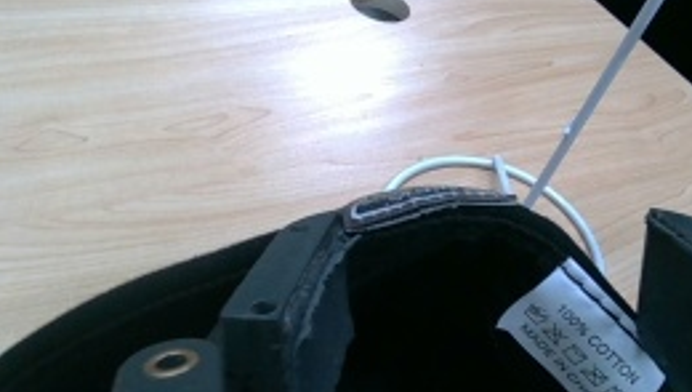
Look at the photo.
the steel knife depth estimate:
not visible
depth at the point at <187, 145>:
0.333m
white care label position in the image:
<581, 350>
